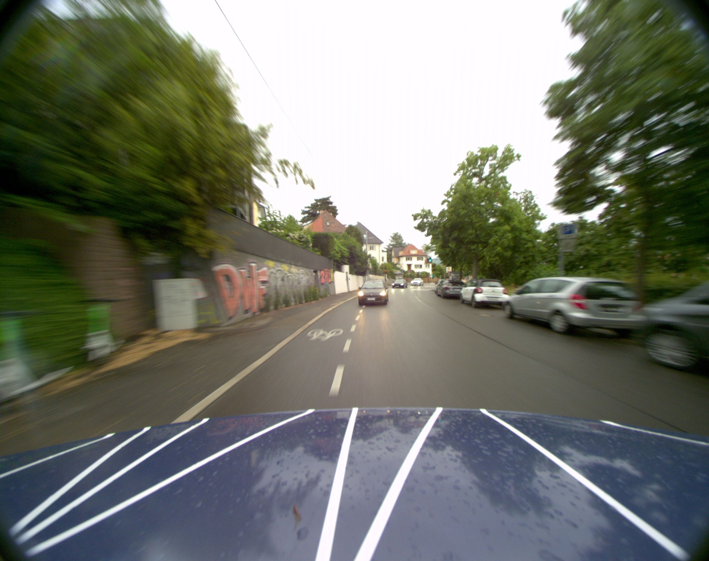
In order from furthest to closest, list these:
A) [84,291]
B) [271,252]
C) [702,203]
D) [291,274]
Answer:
1. [291,274]
2. [271,252]
3. [702,203]
4. [84,291]

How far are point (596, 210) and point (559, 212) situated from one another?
1545 mm

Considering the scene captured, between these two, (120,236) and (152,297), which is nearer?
(120,236)

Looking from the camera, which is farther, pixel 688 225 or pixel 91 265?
pixel 688 225

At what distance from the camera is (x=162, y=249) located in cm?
692

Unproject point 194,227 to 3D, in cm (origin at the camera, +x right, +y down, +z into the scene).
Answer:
(-456, -158, 701)

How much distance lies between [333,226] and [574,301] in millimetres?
44235

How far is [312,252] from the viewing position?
1960 centimetres

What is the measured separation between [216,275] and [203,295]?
709mm

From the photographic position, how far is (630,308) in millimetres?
6172

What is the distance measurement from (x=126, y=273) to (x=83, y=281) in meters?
1.38

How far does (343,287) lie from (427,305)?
13.6 meters

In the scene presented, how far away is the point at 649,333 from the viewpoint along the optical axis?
445 centimetres

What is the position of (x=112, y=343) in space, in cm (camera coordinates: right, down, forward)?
(-502, 123, 513)

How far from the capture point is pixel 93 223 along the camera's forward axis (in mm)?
5405

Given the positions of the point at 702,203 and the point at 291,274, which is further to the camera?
the point at 291,274

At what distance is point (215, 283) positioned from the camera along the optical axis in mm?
7487

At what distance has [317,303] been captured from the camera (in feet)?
54.1

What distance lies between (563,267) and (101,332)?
74.8 ft

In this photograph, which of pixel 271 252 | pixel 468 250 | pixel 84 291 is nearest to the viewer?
pixel 84 291

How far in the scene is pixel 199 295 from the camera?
7.30 metres

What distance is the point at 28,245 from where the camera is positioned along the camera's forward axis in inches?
200

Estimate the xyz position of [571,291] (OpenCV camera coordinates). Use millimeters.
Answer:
(5813, 219, 6715)
